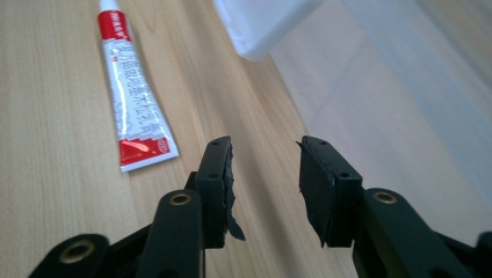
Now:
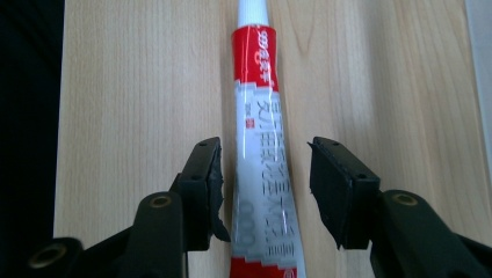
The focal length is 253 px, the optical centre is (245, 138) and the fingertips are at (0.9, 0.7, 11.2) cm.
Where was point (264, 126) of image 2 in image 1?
[124, 58]
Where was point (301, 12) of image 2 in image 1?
[146, 10]
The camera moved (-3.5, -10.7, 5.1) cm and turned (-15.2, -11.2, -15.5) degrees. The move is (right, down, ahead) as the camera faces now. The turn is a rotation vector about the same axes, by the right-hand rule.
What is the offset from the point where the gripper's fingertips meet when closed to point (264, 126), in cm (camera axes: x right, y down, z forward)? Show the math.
Match in image 1: (124, 58)
Lens distortion: small
Corrected for the turn = (124, 58) rotated by (15.2, 11.2, 15.5) degrees = (204, -42)
Parallax in y = -42 - 126 = -168 px
Pixels from centre = -42 - 138 = -180 px
Depth = (focal length * move down - pixels from centre * move ahead) / parallax = (253 * (-10.7) - (-180) * 5.1) / (-168) = (-2707.1 - (-918)) / (-168) = -1789.1 / (-168) = 10.6 cm
Right of the camera = (x - centre x) * depth / focal length = (264 - 245) * 10.6 / 253 = 0.8 cm
Down from the camera = (y - centre y) * depth / focal length = (126 - 138) * 10.6 / 253 = -0.5 cm
Offset = (right, down, depth) - fingertips = (0.8, -0.5, 10.6) - (0.9, 0.7, 11.2) = (-0.1, -1.2, -0.6) cm
Between the fingers? maybe
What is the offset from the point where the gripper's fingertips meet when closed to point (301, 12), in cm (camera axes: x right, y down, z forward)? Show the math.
Match in image 1: (146, 10)
Lens distortion: small
Corrected for the turn = (146, 10) rotated by (15.2, 11.2, 15.5) degrees = (238, -101)
Parallax in y = -101 - 12 = -113 px
Pixels from centre = -101 - 138 = -239 px
Depth = (focal length * move down - pixels from centre * move ahead) / parallax = (253 * (-10.7) - (-239) * 5.1) / (-113) = (-2707.1 - (-1218.9)) / (-113) = -1488.2 / (-113) = 13.2 cm
Right of the camera = (x - centre x) * depth / focal length = (301 - 245) * 13.2 / 253 = 2.9 cm
Down from the camera = (y - centre y) * depth / focal length = (12 - 138) * 13.2 / 253 = -6.6 cm
Offset = (right, down, depth) - fingertips = (2.9, -6.6, 13.2) - (0.9, 0.7, 11.2) = (2.0, -7.3, 2.0) cm
Between the fingers? no
